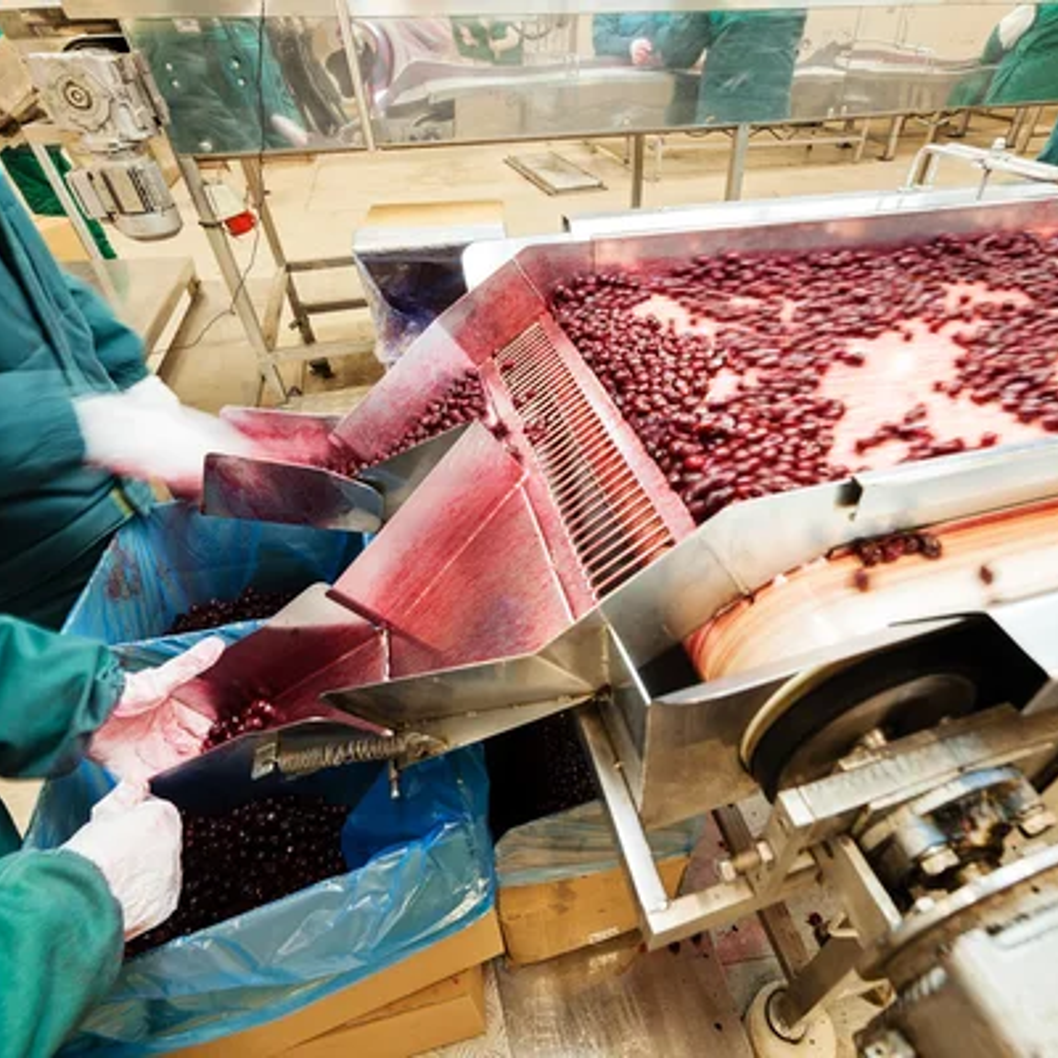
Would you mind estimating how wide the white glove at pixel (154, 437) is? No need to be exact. 11 centimeters wide.
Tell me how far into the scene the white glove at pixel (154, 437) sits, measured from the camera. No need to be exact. It's roughly 86 centimeters from the lens.
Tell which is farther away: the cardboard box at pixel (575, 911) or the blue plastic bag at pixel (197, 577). The blue plastic bag is the more distant one.
